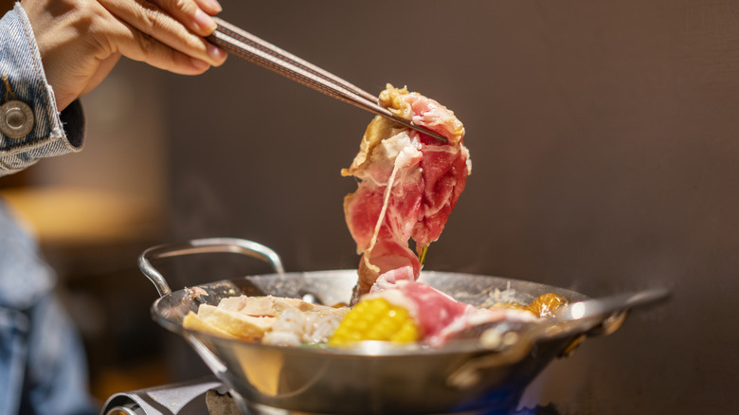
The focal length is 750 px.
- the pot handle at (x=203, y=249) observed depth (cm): 44.5
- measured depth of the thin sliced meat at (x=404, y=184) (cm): 40.2
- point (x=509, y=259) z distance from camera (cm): 49.7
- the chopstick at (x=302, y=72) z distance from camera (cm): 37.7
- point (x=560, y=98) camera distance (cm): 46.2
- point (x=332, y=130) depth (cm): 59.3
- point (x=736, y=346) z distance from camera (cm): 40.3
